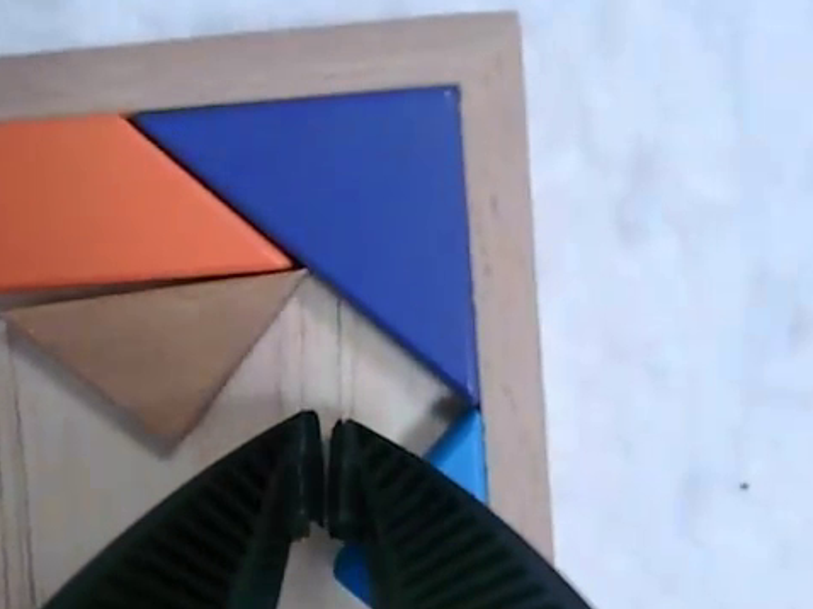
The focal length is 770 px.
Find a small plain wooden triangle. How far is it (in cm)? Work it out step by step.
Location: (160, 351)
Edges: (154, 289), (175, 440)
Apparent span = sqrt((175 - 154)^2 + (440 - 289)^2) = 152 px
Actual span: about 2.6 cm
Depth = focal length * actual span / apparent span = 770 * 2.6 / 152 = 13.2 cm
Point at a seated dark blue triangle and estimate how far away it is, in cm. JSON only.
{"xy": [349, 181], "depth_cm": 12.3}
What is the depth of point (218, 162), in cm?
12.4
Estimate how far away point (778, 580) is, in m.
0.131
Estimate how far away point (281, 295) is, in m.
0.128
